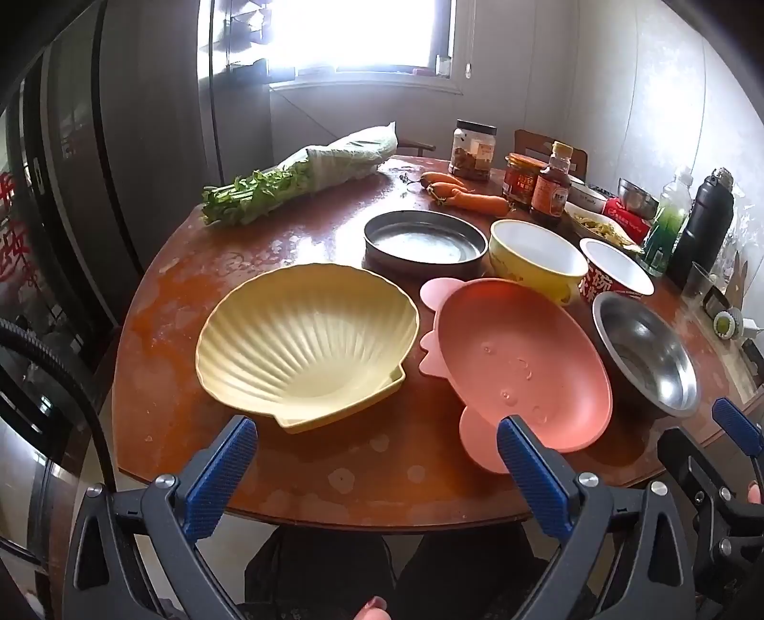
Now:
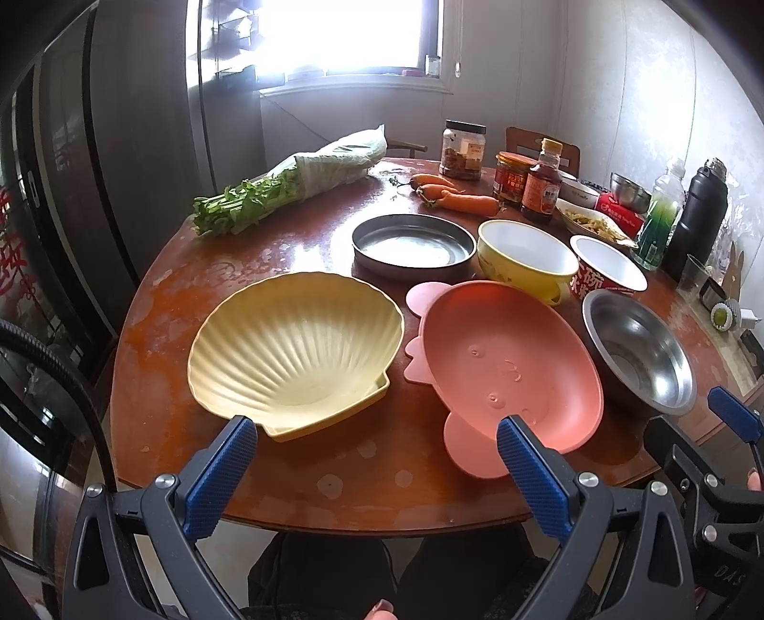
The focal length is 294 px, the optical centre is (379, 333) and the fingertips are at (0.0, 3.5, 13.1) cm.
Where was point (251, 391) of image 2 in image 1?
[261, 382]
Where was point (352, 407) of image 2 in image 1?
[366, 400]
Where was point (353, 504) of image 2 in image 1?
[365, 499]
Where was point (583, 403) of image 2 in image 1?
[592, 403]
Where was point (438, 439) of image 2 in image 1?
[452, 434]
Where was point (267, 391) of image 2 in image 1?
[278, 382]
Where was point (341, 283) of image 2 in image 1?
[355, 275]
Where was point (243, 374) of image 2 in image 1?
[253, 364]
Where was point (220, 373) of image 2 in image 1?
[229, 363]
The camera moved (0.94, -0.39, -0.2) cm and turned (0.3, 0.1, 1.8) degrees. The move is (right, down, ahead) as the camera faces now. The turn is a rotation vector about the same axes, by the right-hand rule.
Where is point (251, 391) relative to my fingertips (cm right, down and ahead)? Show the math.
Same point in image 1: (261, 382)
Lens distortion: too large to triangulate
Estimated depth ≈ 18.2 cm
Right of the camera ≈ -8.6 cm
Down from the camera ≈ 3.9 cm
From the fingertips = (right, down, depth) − fingertips = (-8.6, 3.9, 18.2) − (0.0, 3.5, 13.1) = (-8.6, 0.4, 5.1) cm
Would closing now pinch that exact spot? no
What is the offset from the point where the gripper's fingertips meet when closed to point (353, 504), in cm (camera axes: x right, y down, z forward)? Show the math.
Same point in image 1: (365, 499)
Lens distortion: too large to triangulate
Estimated depth ≈ 14.1 cm
Right of the camera ≈ -1.4 cm
Down from the camera ≈ 9.4 cm
From the fingertips = (right, down, depth) − fingertips = (-1.4, 9.4, 14.1) − (0.0, 3.5, 13.1) = (-1.4, 5.9, 1.0) cm
Would closing now pinch that exact spot? no
